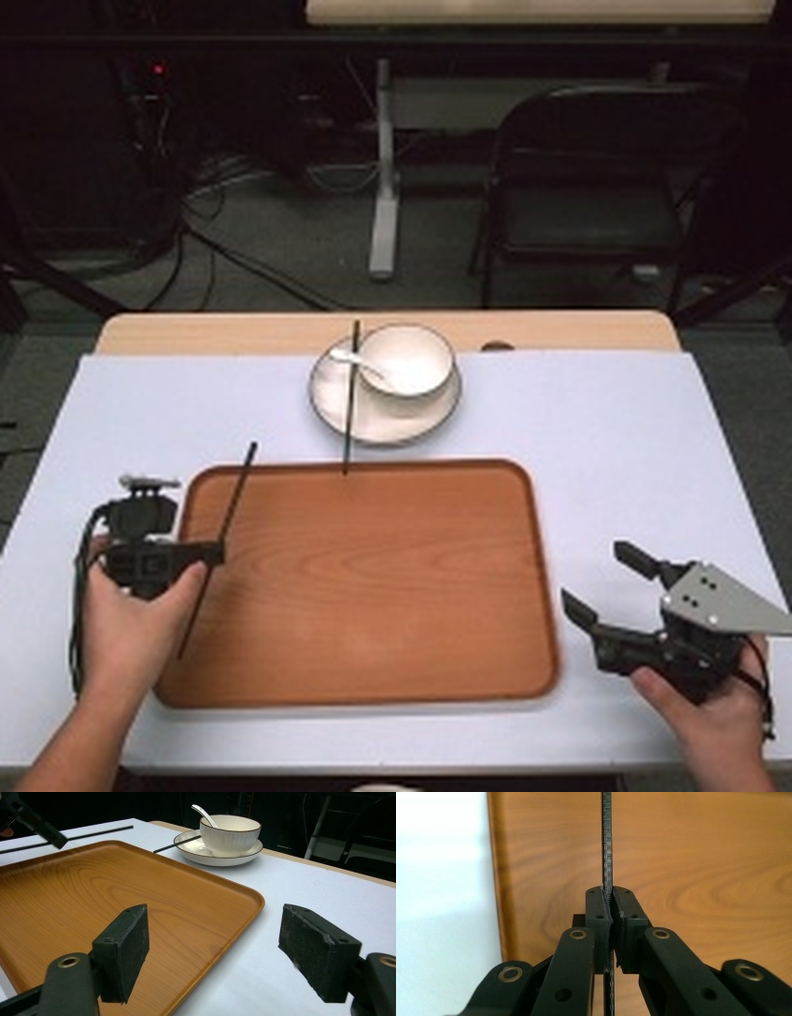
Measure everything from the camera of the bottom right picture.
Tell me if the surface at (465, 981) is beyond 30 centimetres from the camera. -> Nope
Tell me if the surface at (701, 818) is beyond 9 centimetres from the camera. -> Yep
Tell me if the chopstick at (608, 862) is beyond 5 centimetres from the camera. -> Yep
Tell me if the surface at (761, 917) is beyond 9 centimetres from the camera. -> Yep
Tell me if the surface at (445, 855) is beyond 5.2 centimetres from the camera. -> Yep
